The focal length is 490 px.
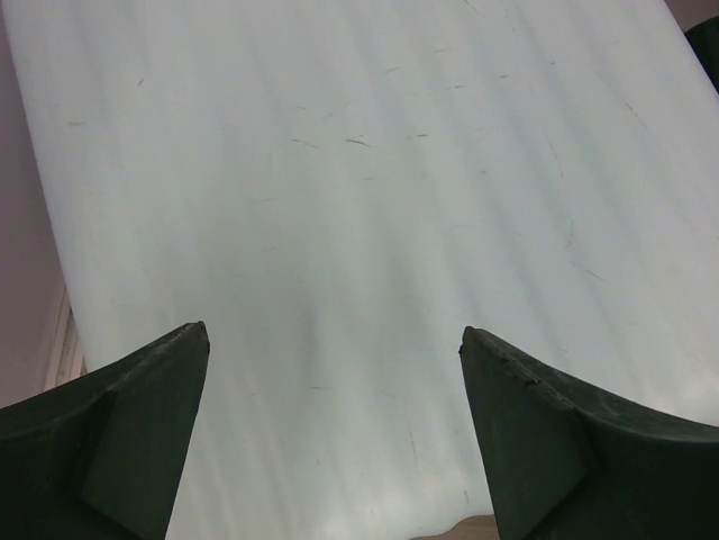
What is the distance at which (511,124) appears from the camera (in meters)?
0.27

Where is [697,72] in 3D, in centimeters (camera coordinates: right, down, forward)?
(19.5, -11.4, 28.4)

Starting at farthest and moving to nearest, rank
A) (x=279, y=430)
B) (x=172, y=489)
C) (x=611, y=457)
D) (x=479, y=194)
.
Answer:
(x=479, y=194)
(x=279, y=430)
(x=172, y=489)
(x=611, y=457)

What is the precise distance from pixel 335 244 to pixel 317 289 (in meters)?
0.03

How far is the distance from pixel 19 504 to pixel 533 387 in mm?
84

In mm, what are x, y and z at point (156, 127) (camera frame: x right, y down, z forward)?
(-114, -80, 267)

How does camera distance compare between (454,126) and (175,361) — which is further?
(454,126)

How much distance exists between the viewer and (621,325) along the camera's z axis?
25.1cm

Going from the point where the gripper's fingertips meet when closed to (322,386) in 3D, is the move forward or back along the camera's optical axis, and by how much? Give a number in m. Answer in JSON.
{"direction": "forward", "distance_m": 0.093}

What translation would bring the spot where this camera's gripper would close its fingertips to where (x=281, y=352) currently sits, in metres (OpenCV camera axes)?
(-0.031, 0.023, 0.096)

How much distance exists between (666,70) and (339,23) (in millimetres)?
190

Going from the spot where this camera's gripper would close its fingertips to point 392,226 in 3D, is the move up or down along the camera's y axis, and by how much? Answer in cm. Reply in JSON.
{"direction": "up", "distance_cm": 4.2}

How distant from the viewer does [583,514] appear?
0.246 feet

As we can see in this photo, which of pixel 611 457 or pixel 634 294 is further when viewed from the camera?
pixel 634 294

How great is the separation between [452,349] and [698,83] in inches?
8.29

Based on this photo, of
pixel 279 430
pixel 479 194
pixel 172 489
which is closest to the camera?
pixel 172 489

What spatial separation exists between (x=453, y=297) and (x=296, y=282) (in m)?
0.08

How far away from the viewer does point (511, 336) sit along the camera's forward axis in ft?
0.81

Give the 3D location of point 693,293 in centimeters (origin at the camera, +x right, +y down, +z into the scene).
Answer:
(17.3, 1.2, 25.5)

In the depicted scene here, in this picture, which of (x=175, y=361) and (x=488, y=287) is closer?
(x=175, y=361)

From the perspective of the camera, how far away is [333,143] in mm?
267

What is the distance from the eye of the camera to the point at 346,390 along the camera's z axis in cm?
24.2

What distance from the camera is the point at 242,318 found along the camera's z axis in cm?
24.8

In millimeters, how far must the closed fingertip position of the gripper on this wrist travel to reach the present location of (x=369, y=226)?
118

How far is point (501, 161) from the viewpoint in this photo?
0.877 feet

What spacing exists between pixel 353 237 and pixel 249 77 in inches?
4.41

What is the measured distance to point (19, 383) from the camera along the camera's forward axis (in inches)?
18.24
